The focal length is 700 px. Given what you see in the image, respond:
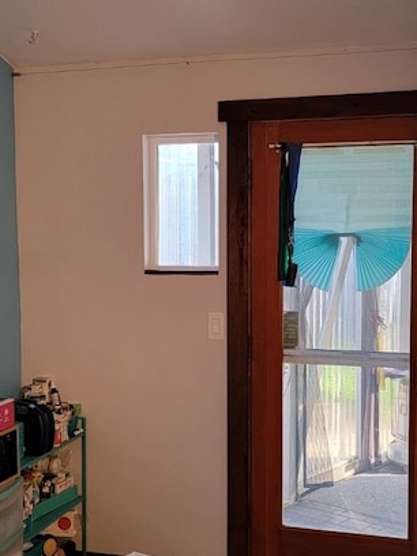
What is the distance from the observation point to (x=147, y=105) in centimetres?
323

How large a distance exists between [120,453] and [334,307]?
1.23 meters

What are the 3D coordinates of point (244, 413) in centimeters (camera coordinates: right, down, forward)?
(16, 61, 311)

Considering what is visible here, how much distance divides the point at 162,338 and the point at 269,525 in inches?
38.3

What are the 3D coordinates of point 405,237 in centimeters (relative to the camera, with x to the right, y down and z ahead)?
(82, -17, 291)

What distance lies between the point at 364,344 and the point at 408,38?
1.26m

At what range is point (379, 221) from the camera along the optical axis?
295 cm

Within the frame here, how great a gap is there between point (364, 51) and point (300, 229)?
30.7 inches

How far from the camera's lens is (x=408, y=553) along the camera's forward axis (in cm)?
293

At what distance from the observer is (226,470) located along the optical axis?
10.3 ft

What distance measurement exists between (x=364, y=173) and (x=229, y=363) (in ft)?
3.31

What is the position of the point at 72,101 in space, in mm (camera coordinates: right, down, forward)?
(-626, -815, 3328)

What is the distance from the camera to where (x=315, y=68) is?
2994mm

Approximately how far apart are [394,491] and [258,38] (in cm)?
200

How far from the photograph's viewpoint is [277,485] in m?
3.11

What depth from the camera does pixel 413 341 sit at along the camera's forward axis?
291 cm

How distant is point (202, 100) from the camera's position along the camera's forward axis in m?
3.15

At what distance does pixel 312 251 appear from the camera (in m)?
3.04
